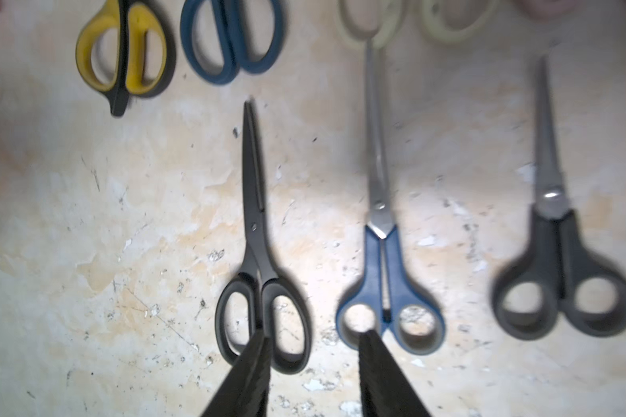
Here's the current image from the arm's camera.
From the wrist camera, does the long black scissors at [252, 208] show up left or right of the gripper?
left
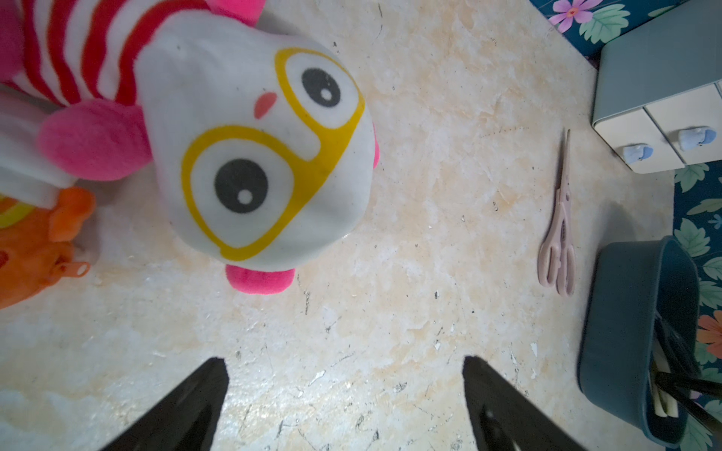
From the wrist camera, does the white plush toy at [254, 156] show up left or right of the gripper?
left
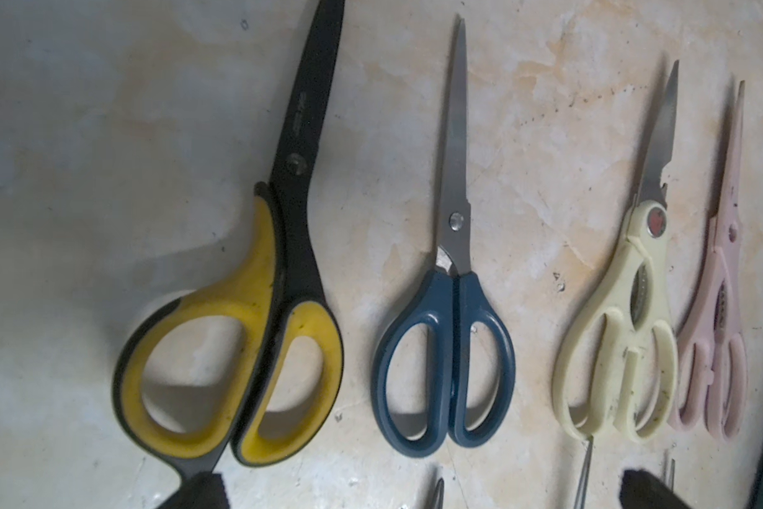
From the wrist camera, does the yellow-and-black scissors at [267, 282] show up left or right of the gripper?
left
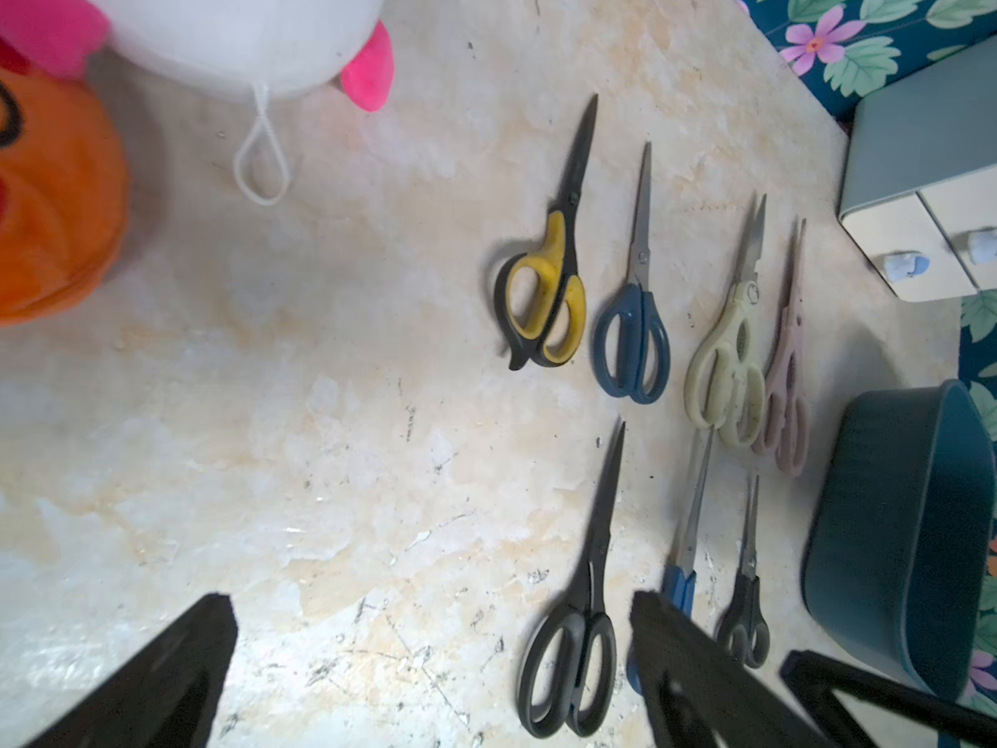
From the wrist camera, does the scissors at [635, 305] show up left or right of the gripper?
right
